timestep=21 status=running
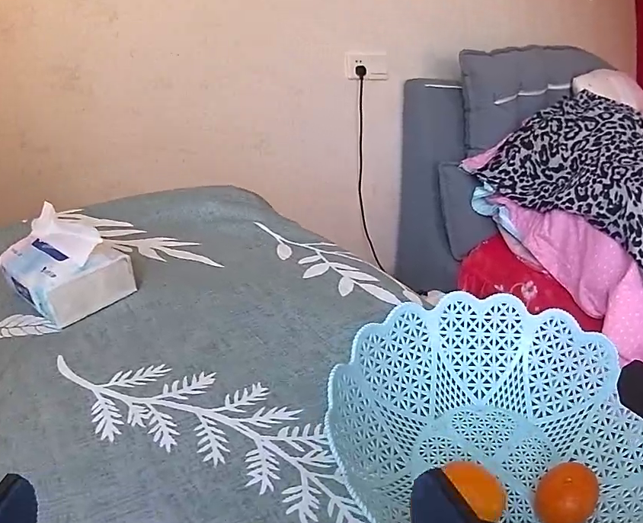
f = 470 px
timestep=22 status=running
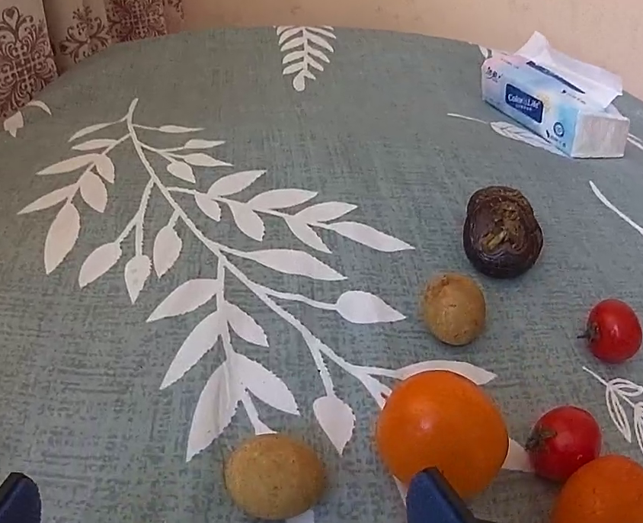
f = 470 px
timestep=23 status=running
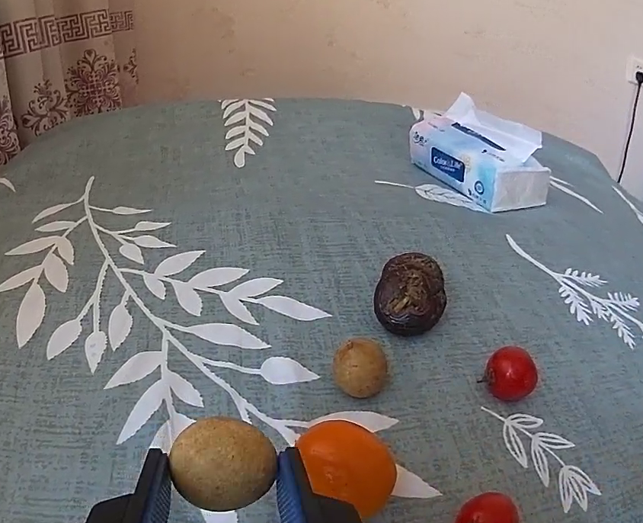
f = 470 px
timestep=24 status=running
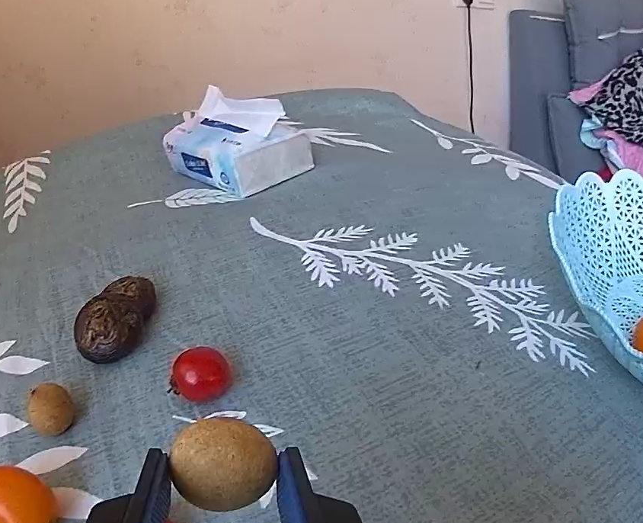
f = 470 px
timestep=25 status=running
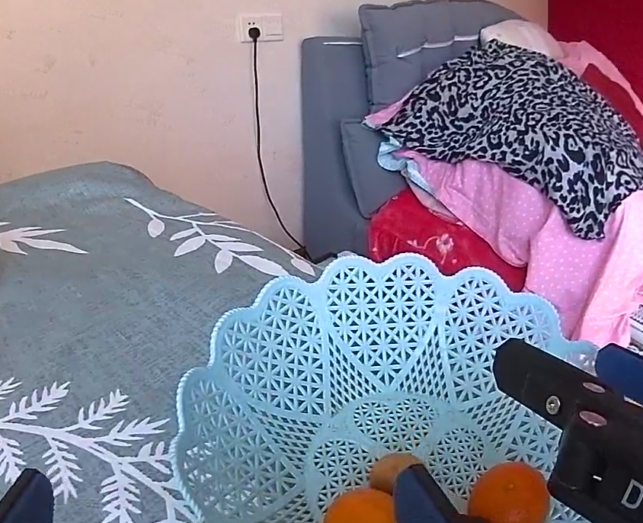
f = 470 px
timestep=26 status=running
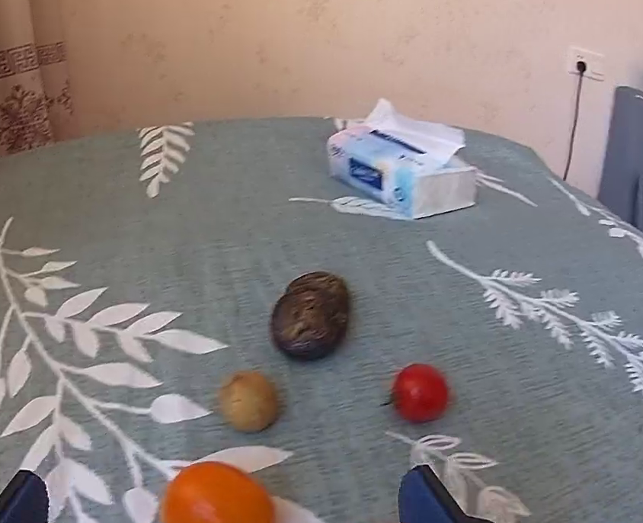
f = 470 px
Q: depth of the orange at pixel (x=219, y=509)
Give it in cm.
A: 13.9
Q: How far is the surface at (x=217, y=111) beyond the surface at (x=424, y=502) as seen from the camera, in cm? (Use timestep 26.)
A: 104.5
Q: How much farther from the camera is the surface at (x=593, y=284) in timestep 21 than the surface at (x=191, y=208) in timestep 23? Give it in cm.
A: 80.2
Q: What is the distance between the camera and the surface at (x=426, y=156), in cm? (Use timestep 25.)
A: 140.7
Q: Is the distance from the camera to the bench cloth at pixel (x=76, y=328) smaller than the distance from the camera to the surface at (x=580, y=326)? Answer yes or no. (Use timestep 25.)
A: Yes.
